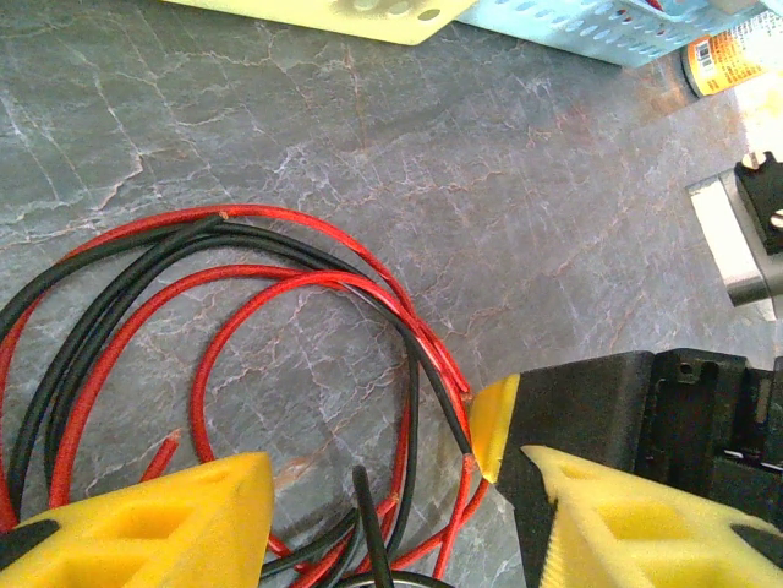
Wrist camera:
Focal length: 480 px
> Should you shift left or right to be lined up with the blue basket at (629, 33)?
right
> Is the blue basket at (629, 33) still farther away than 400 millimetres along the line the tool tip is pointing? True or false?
false
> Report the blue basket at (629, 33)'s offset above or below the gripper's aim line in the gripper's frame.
up: 87 millimetres
